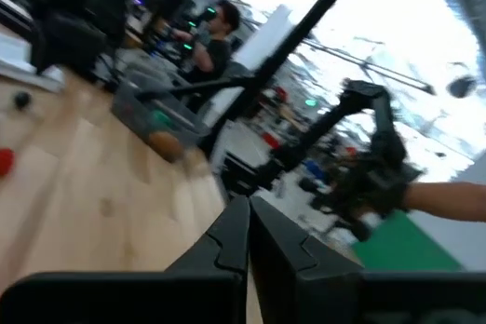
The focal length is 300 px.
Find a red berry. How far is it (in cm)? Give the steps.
Location: (1, 160)
Edges: (1, 148), (1, 175)
Size in pixels = 175 - 148 = 27 px
Physical size ≈ 2.7 cm
Depth = focal length · physical size / size in pixels = 300 · 2.7 / 27 = 30.0 cm
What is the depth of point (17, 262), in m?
0.25
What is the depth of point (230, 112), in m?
0.81
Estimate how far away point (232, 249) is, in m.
0.07
